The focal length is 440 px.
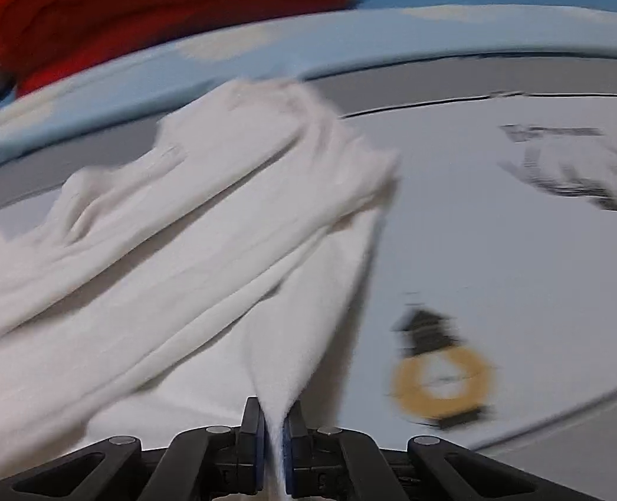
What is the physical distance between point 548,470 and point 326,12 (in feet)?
2.25

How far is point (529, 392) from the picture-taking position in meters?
0.23

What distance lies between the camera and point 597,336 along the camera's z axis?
0.25 meters

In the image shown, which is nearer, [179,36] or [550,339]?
[550,339]

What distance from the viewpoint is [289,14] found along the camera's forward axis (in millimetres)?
625

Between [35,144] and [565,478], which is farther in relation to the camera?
[35,144]

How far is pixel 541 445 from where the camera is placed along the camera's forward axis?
0.675 feet

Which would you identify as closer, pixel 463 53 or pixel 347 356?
pixel 347 356

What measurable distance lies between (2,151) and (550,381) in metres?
0.61

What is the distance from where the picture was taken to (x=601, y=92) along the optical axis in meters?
0.47

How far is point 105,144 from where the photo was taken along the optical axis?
447 mm

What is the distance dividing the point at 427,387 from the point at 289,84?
343 millimetres

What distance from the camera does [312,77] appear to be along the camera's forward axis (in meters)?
0.49

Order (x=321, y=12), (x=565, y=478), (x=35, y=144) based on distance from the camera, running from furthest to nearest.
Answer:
(x=321, y=12), (x=35, y=144), (x=565, y=478)

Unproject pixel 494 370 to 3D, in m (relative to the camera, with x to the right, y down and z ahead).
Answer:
(0.112, 0.069, 0.240)

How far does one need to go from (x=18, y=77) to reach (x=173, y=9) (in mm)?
280

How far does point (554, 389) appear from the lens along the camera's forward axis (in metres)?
0.23

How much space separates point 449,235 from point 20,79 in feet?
2.25

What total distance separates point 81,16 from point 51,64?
3.75 inches

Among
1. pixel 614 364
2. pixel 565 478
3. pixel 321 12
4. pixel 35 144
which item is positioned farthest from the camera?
pixel 321 12

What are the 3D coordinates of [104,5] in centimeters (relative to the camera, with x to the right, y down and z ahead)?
(-28.6, -37.1, 52.7)

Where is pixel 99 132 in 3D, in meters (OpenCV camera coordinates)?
(-0.242, -0.146, 0.468)

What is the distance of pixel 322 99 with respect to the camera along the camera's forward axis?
0.46 metres
